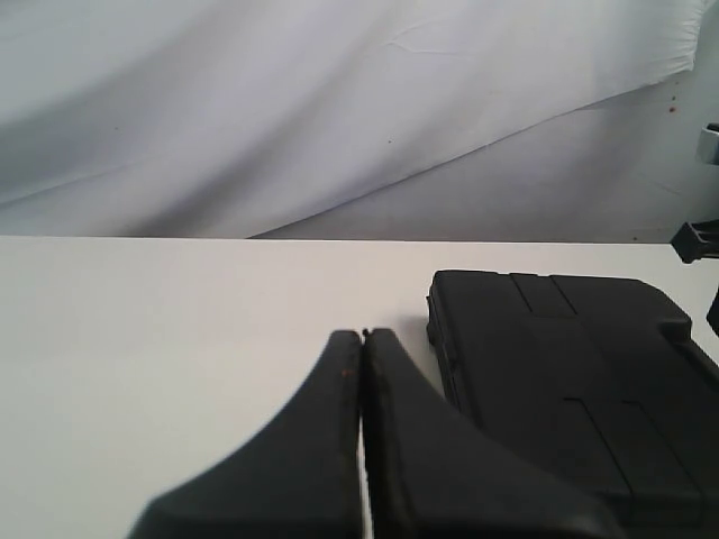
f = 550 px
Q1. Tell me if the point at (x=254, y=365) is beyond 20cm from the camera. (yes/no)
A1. Yes

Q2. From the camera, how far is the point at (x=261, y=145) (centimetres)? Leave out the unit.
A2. 89.3

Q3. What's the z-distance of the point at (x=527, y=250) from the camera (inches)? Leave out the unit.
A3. 28.5

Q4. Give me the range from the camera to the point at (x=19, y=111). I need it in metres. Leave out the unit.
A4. 0.816

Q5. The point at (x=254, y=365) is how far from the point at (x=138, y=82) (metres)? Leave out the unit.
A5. 0.544

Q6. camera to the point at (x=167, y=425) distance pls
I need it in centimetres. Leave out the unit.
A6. 40.3

